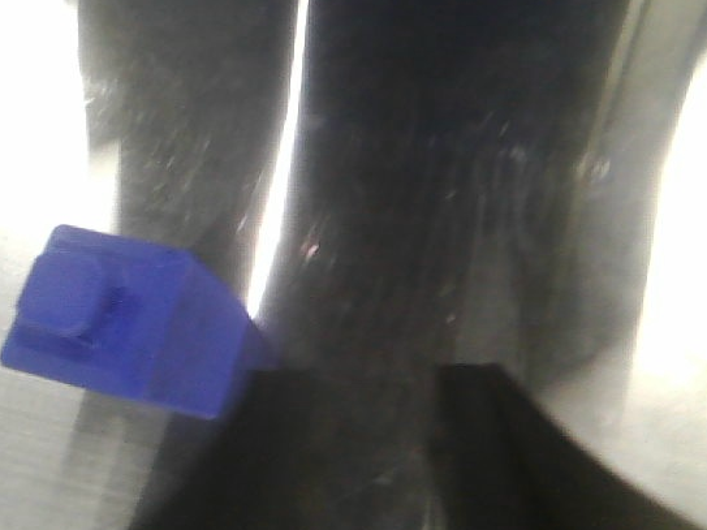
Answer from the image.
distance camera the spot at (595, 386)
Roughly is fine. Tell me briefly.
232 mm.
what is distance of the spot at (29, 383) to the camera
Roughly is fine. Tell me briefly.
250 mm.
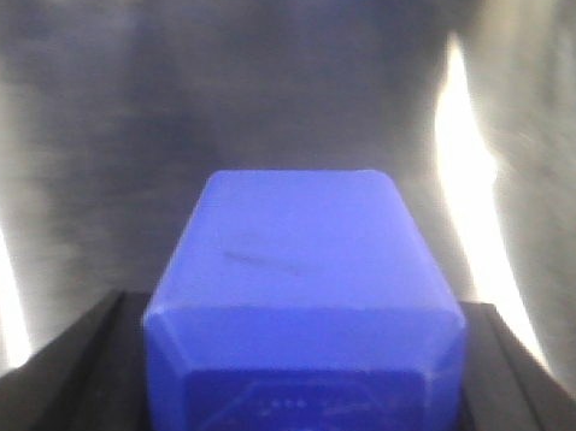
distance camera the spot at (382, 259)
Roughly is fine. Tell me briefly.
93 mm.
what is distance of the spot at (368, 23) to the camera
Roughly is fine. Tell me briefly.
409 mm.
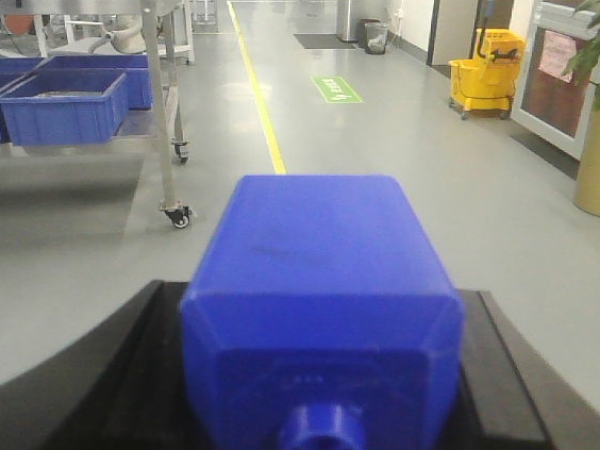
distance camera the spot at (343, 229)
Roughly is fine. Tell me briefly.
101 mm.
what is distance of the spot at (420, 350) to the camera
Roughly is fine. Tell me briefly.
74 mm.
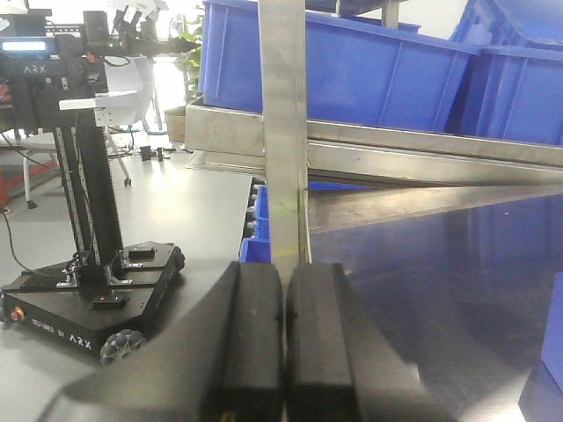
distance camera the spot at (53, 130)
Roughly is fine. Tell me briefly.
1369 mm.
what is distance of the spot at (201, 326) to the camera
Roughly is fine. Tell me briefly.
82 mm.
